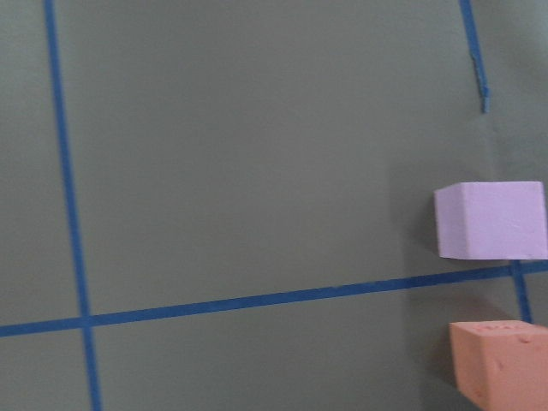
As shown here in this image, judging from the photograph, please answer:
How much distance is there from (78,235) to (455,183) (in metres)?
0.36

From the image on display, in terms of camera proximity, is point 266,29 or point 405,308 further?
point 266,29

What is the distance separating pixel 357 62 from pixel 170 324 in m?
0.30

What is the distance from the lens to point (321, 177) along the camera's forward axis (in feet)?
1.22

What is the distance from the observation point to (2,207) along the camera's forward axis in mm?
378

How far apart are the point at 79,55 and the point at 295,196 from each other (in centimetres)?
25.3

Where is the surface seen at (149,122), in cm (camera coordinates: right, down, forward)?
(-11.9, -8.1, 38.0)

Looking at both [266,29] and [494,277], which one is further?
[266,29]

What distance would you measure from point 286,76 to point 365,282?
0.21 metres

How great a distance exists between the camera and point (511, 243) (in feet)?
1.00

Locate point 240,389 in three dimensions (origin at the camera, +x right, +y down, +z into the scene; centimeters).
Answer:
(-3.1, 16.5, 36.1)

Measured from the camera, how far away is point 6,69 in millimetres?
388

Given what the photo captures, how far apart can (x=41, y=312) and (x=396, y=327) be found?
328mm

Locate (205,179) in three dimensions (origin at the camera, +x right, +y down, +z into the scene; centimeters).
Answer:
(-6.4, -2.6, 37.5)

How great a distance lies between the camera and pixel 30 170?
0.38 m

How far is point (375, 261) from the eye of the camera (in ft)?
1.20

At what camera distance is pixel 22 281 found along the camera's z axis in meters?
0.37

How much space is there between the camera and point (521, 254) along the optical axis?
0.998 ft

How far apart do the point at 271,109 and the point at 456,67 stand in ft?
0.59

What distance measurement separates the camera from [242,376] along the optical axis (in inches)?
14.24
